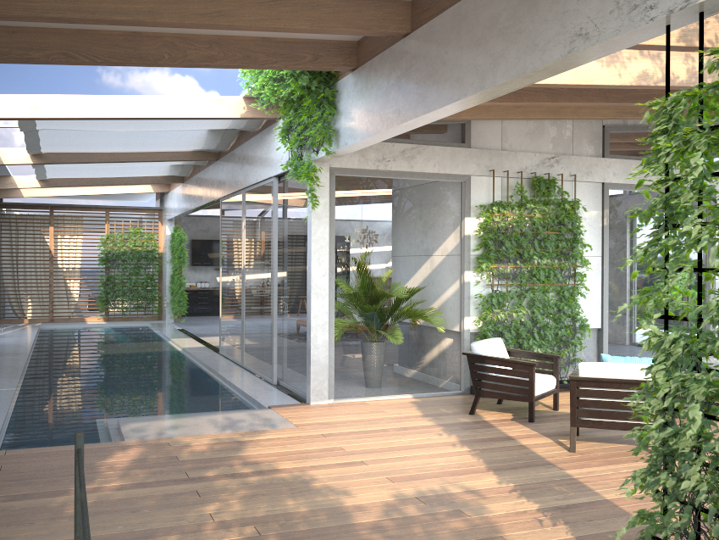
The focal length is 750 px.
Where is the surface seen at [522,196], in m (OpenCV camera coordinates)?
(1.99, -0.90, 9.11)

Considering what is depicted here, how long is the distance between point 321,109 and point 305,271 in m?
2.11

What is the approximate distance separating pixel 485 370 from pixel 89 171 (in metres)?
10.8

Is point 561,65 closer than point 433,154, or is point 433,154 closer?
point 561,65

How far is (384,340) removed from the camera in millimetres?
8738

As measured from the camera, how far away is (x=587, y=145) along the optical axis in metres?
9.74

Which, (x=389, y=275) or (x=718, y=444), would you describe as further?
(x=389, y=275)

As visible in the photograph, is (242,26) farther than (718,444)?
Yes

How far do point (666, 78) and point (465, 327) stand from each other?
5.77 m

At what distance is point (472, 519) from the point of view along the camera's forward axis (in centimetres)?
464

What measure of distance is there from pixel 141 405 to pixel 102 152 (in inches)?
221

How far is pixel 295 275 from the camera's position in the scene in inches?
364

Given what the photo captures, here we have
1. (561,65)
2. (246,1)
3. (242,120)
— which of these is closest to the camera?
(561,65)

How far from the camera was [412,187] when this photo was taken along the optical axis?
886cm

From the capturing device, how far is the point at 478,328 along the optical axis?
9072mm

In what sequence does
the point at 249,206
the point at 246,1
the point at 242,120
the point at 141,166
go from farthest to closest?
the point at 141,166 → the point at 249,206 → the point at 242,120 → the point at 246,1

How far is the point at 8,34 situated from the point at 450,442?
16.4 ft

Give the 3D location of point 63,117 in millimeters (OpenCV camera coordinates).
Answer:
(-3390, -1744, 8590)

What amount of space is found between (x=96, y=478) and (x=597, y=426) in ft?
13.1

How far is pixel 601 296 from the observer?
32.3 feet

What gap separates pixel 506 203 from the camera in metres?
9.10

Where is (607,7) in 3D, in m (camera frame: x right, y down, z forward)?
(1.26, -1.33, 3.79)

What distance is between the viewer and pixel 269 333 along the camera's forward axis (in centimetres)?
1006
